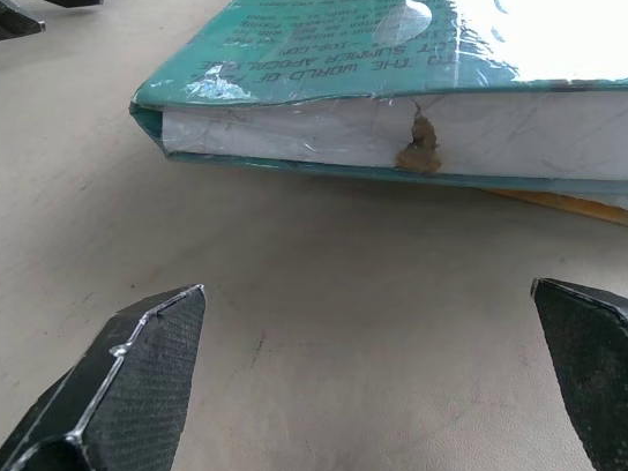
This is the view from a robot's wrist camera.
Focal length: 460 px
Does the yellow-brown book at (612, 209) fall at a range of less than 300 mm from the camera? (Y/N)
Y
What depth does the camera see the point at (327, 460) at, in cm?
Looks like 11.2 cm.
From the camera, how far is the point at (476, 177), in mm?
Maybe 135 mm.
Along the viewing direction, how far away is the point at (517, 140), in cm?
12.4 cm.
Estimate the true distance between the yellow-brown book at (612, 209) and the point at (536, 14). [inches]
roughly 2.6 in
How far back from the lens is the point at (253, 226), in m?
0.168 m from the camera.
